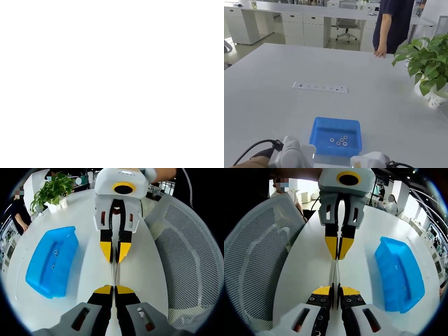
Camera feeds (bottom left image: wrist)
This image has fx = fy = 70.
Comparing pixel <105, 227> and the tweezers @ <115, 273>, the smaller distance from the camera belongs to pixel <105, 227>.
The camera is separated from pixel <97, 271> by 149 mm.
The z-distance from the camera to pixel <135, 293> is 123 mm.
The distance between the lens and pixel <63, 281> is 113 mm.
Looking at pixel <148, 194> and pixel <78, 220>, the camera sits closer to pixel <78, 220>.
